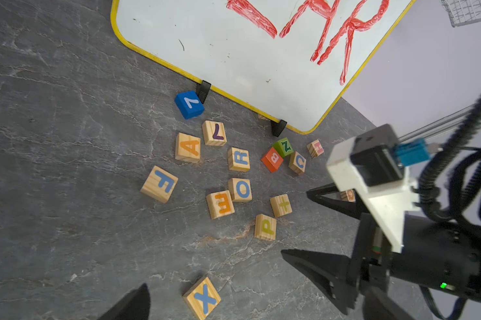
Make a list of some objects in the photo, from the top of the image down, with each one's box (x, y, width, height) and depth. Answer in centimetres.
blue letter block: [175, 91, 29, 29]; 31.0 cm
wooden letter block: [202, 120, 25, 26]; 32.0 cm
wooden letter block: [175, 132, 26, 31]; 28.9 cm
wooden letter block: [272, 138, 22, 20]; 39.7 cm
wooden letter block: [228, 147, 22, 25]; 33.3 cm
wooden letter block: [261, 148, 22, 25]; 37.6 cm
wooden letter block: [140, 166, 38, 37]; 25.2 cm
wooden letter block: [228, 178, 24, 24]; 31.8 cm
wooden letter block: [206, 190, 29, 29]; 29.1 cm
wooden letter block: [270, 194, 22, 23]; 35.8 cm
wooden letter block: [254, 214, 22, 27]; 32.4 cm

